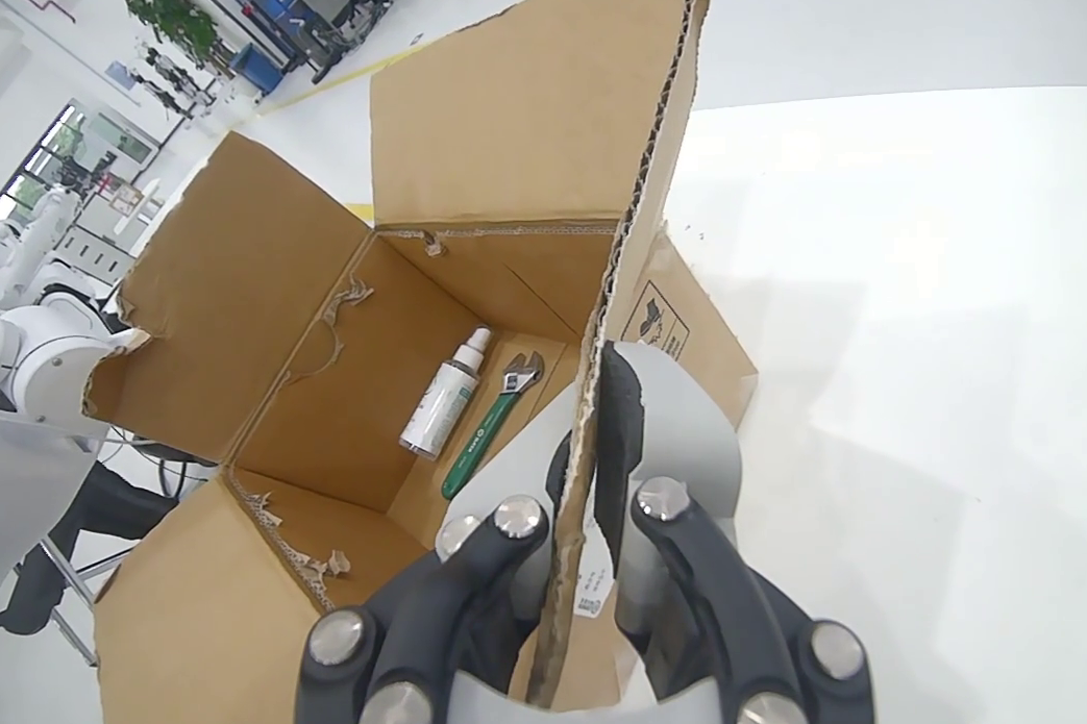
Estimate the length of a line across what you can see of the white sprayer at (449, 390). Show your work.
Physical span: about 12.5 cm
Opposite edges: (415, 452), (486, 327)
Span in the image = sqrt((486 - 415)^2 + (452 - 327)^2) = 144 px
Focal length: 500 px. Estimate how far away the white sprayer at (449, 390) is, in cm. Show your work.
Depth = focal length * physical span / span in the image = 500 * 12.5 / 144 = 43.4 cm
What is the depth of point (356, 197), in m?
2.648
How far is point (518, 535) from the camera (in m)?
0.084
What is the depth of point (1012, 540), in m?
0.237
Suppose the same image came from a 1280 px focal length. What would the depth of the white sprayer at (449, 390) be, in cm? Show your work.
Depth = focal length * physical span / span in the image = 1280 * 12.5 / 144 = 111.1 cm
